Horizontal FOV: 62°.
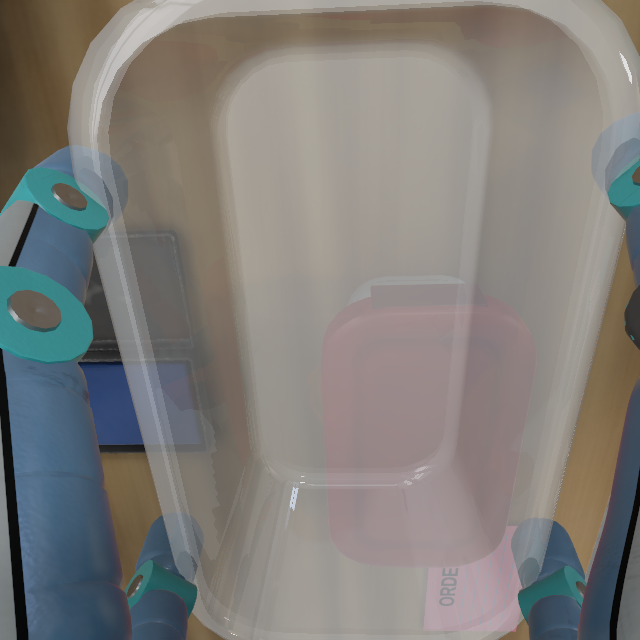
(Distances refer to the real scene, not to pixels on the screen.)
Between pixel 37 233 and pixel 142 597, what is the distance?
0.302 ft

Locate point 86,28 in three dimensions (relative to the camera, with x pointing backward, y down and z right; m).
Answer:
(-0.241, -0.131, -0.105)

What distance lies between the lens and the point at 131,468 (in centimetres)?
37.3

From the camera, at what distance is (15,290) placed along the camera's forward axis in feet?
0.206

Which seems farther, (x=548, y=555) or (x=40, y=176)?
(x=548, y=555)

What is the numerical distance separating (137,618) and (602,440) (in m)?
0.318

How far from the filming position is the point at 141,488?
1.253ft

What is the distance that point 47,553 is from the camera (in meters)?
0.046

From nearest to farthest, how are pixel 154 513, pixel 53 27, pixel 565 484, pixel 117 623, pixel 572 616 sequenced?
pixel 117 623, pixel 572 616, pixel 53 27, pixel 565 484, pixel 154 513

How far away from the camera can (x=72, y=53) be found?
24.6 cm

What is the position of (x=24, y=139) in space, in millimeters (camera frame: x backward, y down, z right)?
(-266, -89, -146)

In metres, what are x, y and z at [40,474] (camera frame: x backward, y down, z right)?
(-0.050, 0.014, -0.026)

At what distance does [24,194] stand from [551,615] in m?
0.131

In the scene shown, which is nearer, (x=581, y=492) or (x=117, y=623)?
(x=117, y=623)

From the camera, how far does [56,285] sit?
6.8 cm

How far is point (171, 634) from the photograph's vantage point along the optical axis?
0.382 feet

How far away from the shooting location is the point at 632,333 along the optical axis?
0.199 feet

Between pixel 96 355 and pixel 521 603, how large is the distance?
26.1 centimetres

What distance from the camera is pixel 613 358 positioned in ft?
1.036

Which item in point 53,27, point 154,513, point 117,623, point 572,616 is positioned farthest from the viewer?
point 154,513

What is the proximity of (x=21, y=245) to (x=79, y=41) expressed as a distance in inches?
8.70

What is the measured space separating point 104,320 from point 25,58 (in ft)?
0.450

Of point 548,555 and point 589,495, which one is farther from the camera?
point 589,495
